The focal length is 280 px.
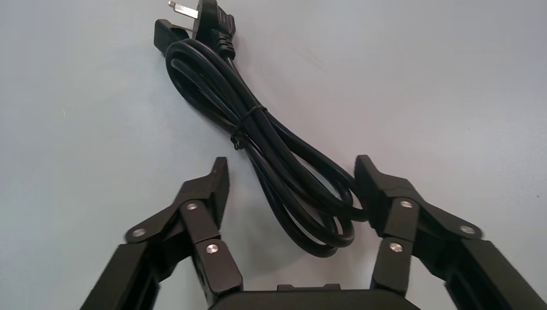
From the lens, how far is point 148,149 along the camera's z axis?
0.720ft

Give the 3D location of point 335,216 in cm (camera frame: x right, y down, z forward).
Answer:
(3.6, 3.4, 16.2)

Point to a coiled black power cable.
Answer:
(284, 161)

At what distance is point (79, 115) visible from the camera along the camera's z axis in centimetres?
24.1

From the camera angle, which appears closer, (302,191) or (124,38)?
(302,191)

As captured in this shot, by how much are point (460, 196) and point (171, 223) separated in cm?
17.3

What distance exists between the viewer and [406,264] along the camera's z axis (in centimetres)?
8.3

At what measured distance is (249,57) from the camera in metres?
0.241

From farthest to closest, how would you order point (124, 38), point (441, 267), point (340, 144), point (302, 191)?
1. point (124, 38)
2. point (340, 144)
3. point (302, 191)
4. point (441, 267)

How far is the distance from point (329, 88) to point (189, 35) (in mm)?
131

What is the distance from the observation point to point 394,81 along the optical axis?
214 mm

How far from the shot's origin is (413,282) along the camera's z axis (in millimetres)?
162

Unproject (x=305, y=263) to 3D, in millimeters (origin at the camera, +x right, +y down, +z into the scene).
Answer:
(20, 65, 175)

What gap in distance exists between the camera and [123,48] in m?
0.264

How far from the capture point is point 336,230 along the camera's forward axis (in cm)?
16.2

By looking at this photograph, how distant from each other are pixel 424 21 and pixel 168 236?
25.2 cm

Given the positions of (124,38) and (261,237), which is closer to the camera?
(261,237)
